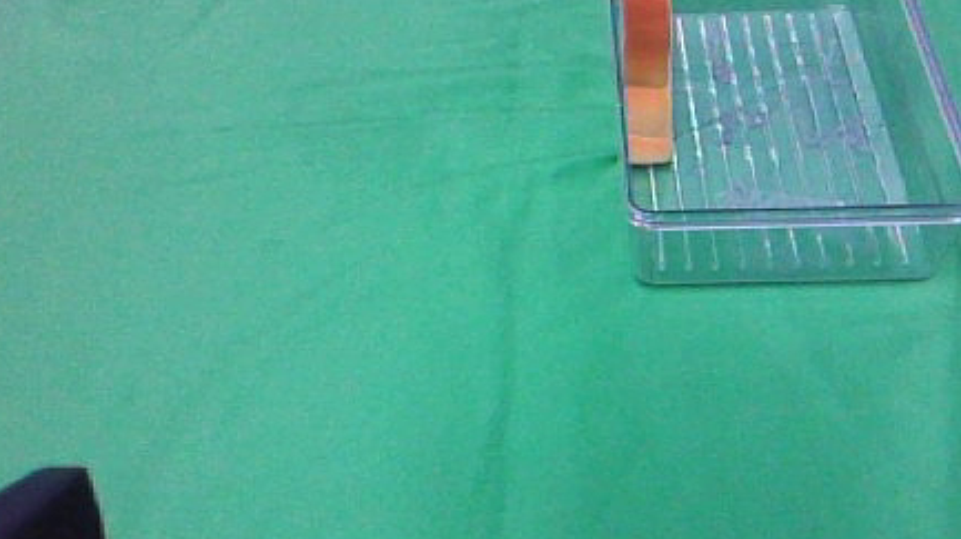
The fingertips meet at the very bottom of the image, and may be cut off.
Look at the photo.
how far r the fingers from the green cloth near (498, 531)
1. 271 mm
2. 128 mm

1. 271 mm

